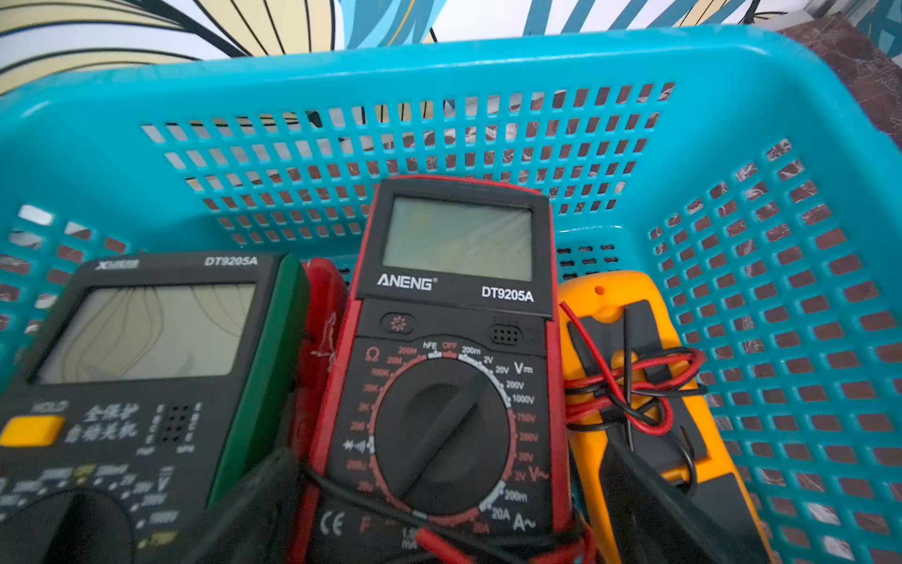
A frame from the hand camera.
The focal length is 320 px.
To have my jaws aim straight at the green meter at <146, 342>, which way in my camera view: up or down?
up
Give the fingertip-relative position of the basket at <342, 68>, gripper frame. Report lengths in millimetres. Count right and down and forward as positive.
-46, -103, +95
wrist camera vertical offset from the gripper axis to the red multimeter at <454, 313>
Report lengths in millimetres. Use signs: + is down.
-23
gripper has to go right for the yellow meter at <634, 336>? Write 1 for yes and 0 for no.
1
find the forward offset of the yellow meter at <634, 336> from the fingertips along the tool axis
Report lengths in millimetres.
63
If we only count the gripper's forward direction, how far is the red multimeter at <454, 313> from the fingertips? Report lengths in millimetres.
40
